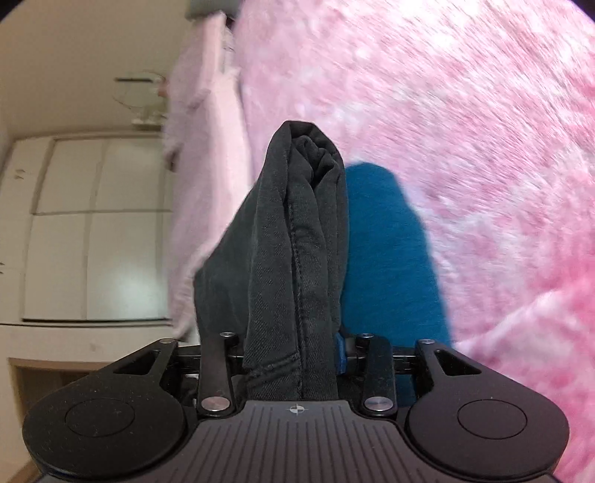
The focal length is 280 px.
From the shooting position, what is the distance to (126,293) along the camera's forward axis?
1646mm

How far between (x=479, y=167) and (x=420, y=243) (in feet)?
0.225

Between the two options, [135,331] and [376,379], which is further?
[135,331]

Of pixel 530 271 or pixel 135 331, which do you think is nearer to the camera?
pixel 530 271

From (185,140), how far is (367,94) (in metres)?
0.597

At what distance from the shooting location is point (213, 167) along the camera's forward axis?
0.547 m

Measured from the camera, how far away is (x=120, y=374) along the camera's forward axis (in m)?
0.060

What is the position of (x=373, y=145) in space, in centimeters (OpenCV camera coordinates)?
(7.0, -10.5, 24.0)

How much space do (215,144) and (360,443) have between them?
2.083 ft

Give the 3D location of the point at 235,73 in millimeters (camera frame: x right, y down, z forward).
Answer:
(-195, -562, 694)

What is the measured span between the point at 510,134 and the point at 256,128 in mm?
518

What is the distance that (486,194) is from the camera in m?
0.140

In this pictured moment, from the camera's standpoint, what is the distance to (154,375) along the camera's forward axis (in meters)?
0.063

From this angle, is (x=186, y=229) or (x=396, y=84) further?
(x=186, y=229)

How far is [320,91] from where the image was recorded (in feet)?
1.057

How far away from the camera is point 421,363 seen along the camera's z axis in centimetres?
7.7

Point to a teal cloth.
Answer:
(387, 253)

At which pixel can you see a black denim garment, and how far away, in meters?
(294, 242), 0.106 meters

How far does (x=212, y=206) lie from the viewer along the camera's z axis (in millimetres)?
516
